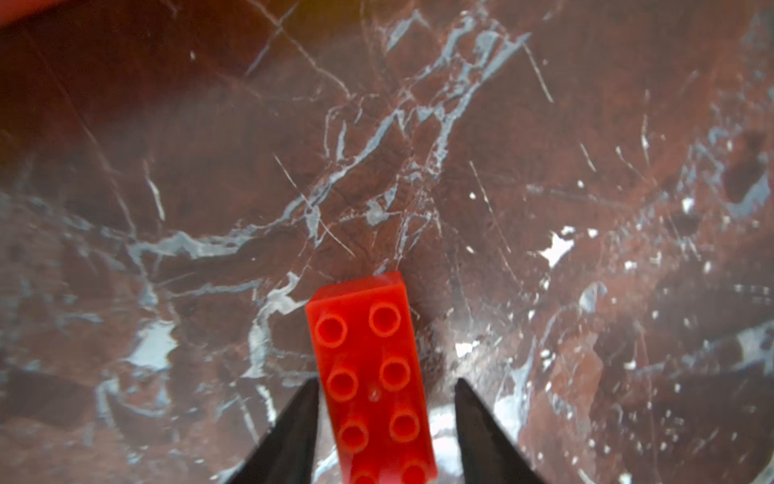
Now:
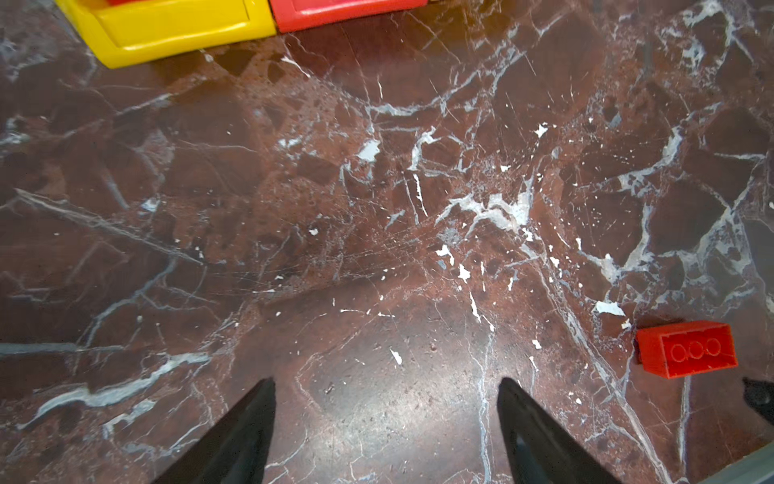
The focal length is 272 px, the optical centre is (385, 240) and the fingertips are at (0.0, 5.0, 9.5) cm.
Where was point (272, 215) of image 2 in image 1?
out of view
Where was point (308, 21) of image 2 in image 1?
out of view
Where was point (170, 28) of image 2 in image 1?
out of view
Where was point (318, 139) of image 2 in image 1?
[36, 334]
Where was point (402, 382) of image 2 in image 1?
out of view
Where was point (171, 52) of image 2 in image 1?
out of view
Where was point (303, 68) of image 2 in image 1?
out of view
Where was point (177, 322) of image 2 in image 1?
out of view
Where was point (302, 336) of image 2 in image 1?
out of view
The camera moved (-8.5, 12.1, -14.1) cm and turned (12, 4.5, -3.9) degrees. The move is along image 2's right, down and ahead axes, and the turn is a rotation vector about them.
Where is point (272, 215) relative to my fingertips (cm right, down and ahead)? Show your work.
In image 1: out of view, so can't triangulate
Estimated depth ≈ 21.4 cm
Right of the camera ≈ -8.9 cm
Down from the camera ≈ -1.8 cm
Offset = (right, down, depth) - fingertips = (-8.9, -1.8, 21.4) - (0.0, 5.0, 9.5) = (-8.9, -6.8, 11.9) cm
Between the fingers? no
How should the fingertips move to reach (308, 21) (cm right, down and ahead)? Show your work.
In image 1: out of view, so can't triangulate
Estimated depth ≈ 20.1 cm
Right of the camera ≈ -5.7 cm
Down from the camera ≈ -15.2 cm
Offset = (right, down, depth) - fingertips = (-5.7, -15.2, 20.1) - (0.0, 5.0, 9.5) = (-5.7, -20.2, 10.6) cm
Between the fingers? no
